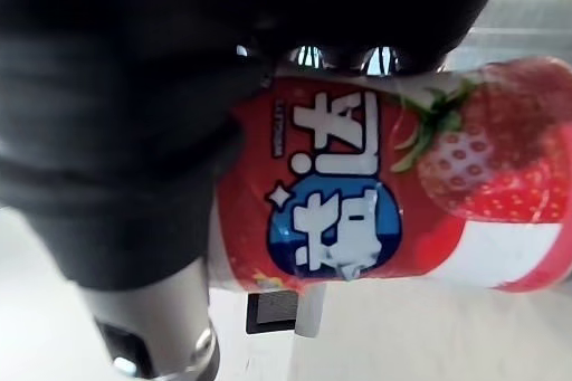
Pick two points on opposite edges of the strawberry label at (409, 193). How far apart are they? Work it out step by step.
Real span ≈ 4.9 cm
Edges: (409, 79), (409, 276)
Apparent span = 276 − 79 = 197 px
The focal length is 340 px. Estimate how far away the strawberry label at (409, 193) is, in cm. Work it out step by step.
Distance = focal length × real span / apparent span = 340 × 4.9 / 197 = 8.5 cm
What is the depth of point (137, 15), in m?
0.044
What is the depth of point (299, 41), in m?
0.085
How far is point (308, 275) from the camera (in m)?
0.084
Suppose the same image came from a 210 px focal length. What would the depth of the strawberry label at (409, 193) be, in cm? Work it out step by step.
Distance = focal length × real span / apparent span = 210 × 4.9 / 197 = 5.2 cm
